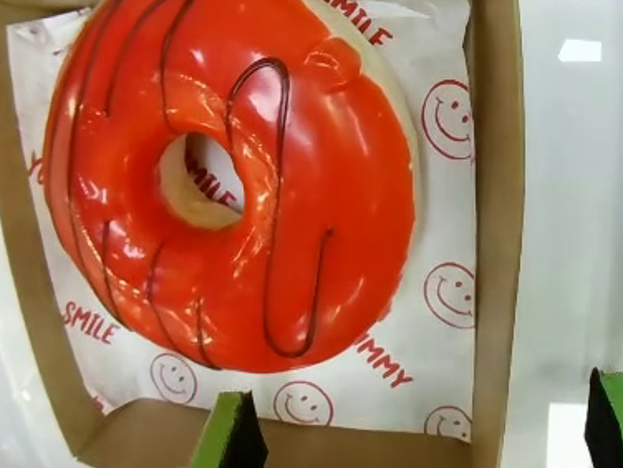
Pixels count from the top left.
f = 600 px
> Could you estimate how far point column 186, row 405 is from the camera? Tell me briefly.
188 millimeters.
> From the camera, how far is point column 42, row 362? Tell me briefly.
168 millimeters.
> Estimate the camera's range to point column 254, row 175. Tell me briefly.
114 millimeters from the camera.
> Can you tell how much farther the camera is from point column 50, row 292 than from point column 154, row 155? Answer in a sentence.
Point column 50, row 292 is 42 millimeters farther back.
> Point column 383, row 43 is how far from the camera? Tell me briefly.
Maybe 125 millimeters.
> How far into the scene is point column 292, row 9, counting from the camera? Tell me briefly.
Roughly 106 millimeters from the viewpoint.
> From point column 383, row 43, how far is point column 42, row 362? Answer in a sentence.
They're about 133 millimeters apart.
